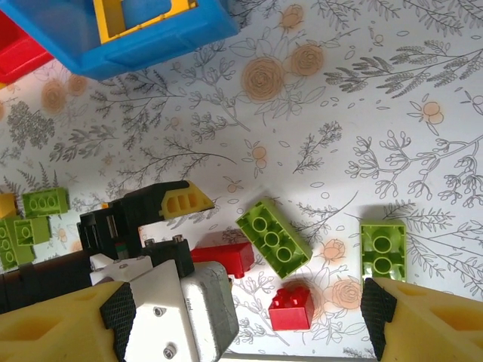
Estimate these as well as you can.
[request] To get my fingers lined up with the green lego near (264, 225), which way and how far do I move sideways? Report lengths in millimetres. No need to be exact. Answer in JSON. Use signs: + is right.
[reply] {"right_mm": 18}
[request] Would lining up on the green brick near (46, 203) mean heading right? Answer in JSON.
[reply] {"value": false}
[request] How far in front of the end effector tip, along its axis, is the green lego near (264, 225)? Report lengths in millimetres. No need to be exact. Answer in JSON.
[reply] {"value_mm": 146}
